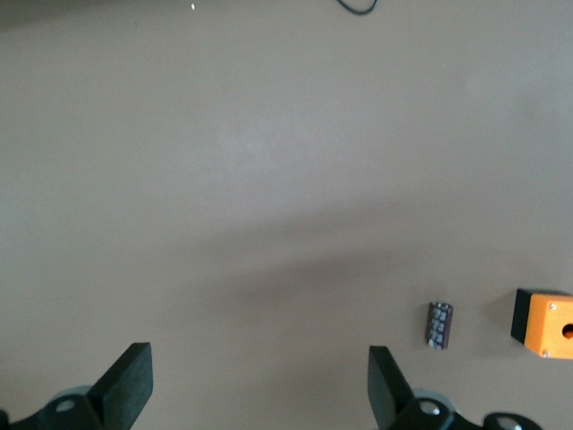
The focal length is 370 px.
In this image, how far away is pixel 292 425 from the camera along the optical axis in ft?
1.825

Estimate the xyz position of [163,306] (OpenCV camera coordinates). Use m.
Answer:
(-0.177, 0.132, 0.532)

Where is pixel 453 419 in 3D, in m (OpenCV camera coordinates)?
(0.046, 0.056, 0.100)

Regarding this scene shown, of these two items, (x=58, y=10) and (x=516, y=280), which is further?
(x=516, y=280)

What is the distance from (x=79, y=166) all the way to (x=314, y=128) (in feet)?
1.080

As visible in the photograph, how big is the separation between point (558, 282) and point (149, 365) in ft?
2.004

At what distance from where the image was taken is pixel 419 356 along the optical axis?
1.809 feet

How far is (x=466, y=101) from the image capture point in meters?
0.515

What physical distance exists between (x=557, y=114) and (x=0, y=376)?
0.889 metres

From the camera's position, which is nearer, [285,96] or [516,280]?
[285,96]

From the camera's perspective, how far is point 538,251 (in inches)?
21.26

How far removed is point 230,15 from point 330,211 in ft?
0.977

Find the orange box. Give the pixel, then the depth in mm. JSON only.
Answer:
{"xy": [552, 324], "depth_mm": 486}

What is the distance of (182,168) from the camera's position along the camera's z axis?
514mm

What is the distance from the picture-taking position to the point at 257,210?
1.715 ft

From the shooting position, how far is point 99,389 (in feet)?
0.377

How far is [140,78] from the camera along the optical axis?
0.501 meters

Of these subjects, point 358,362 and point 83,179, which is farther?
point 358,362
